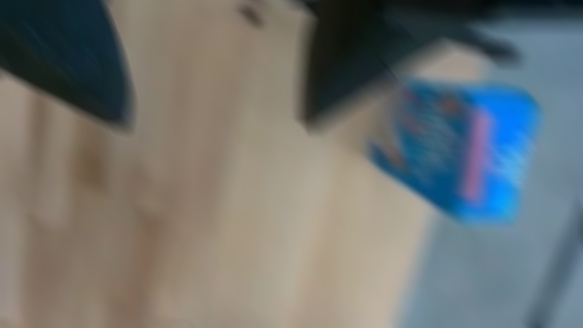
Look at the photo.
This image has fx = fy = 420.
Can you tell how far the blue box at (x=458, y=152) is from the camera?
261 mm
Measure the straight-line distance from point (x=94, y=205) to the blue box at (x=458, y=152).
395 mm
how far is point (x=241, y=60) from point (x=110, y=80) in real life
393 mm
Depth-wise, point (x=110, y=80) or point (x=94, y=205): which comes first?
point (x=110, y=80)
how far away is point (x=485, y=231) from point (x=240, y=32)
1449 mm
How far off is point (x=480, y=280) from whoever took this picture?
1680 mm
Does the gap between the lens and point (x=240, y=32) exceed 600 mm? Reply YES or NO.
NO
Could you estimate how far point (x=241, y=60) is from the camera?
473 mm
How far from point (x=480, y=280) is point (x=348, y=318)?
1465 mm
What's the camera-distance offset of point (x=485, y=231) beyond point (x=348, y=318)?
1217 mm
